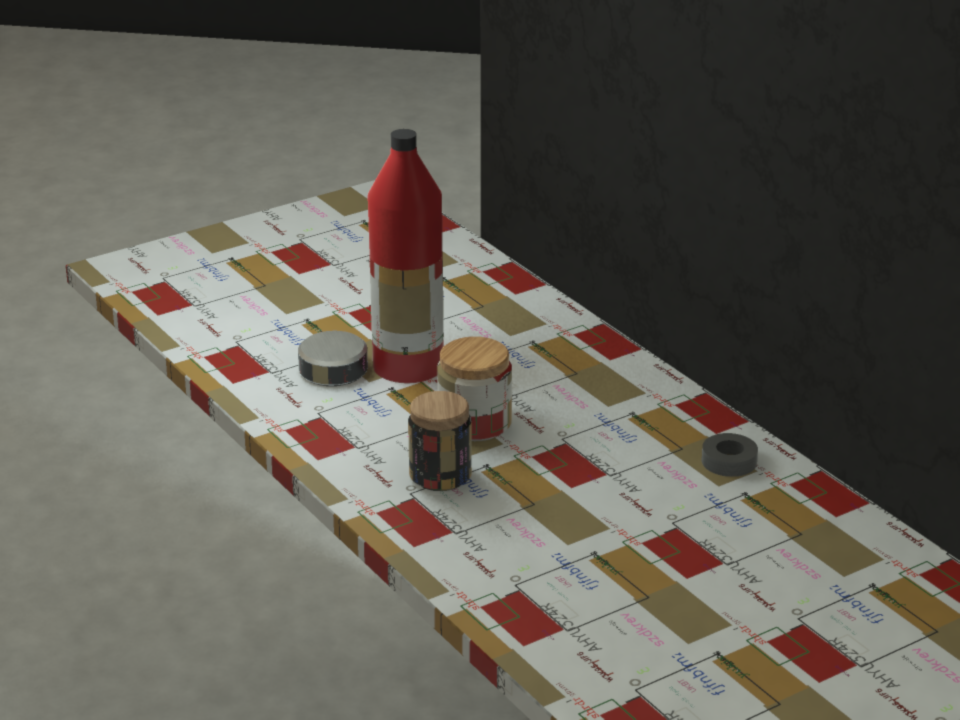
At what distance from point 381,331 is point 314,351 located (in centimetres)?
8.8

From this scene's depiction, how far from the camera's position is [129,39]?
19.907 feet

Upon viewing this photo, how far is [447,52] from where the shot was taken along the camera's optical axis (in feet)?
19.61

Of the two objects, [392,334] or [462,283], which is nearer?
[392,334]

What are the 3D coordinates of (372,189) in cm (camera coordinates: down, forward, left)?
(-20.1, 248.7, 12.7)

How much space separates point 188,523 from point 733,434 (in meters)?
1.72

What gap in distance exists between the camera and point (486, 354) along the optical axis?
2.44 metres

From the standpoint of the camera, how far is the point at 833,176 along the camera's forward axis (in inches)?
98.90

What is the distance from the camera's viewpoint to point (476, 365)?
2418 millimetres

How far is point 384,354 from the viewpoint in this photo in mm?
2567

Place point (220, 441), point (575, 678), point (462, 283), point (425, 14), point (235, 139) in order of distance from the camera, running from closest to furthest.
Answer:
point (575, 678) → point (462, 283) → point (220, 441) → point (235, 139) → point (425, 14)

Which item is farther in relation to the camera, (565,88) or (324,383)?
(565,88)

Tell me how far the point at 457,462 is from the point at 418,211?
0.31m

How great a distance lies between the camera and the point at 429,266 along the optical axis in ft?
8.23

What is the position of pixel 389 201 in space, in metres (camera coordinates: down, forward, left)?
(-0.185, 2.464, 0.106)

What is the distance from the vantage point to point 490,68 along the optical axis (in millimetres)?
3098

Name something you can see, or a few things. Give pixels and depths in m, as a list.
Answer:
- jar (479,382): 2.418 m

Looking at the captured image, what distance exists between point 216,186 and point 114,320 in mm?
2489
